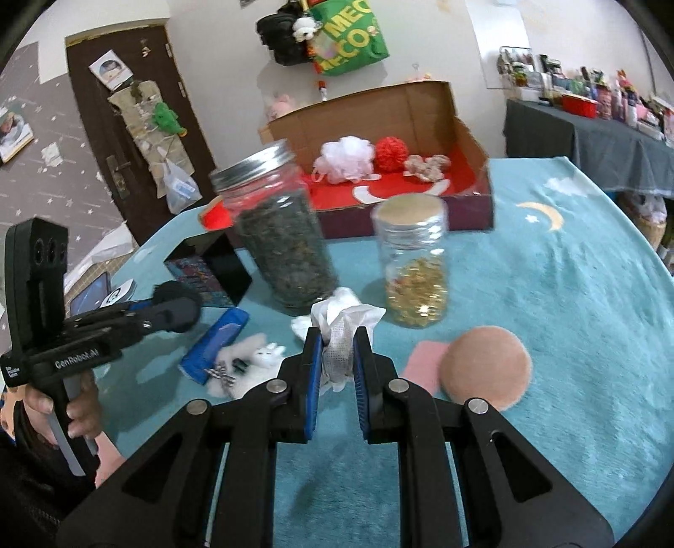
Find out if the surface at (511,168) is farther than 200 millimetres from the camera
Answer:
yes
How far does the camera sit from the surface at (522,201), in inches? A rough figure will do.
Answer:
10 inches
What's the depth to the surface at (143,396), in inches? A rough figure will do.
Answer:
7 inches
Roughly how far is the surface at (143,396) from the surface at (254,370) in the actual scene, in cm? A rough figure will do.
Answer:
14 centimetres
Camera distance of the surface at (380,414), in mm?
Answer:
69 millimetres
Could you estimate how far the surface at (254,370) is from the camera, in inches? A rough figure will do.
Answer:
6 inches
